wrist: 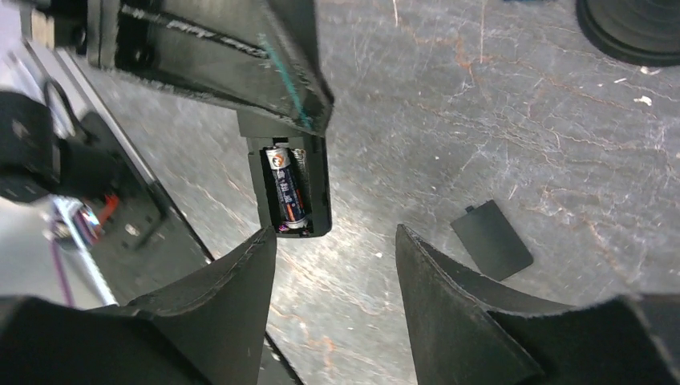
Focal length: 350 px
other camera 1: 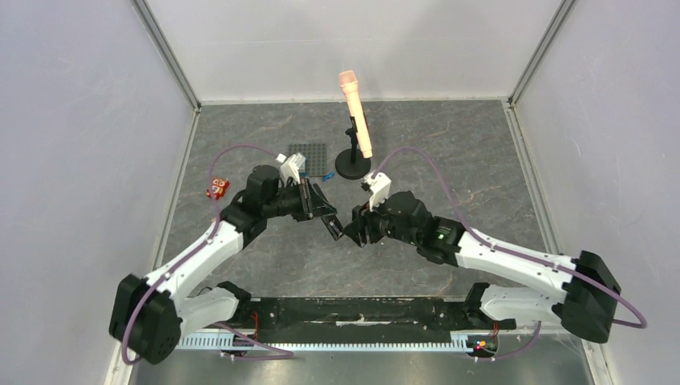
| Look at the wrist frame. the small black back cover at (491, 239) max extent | 60 millimetres. |
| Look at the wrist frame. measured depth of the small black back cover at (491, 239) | 267 millimetres. |
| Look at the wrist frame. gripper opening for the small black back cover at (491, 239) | 37 millimetres. |
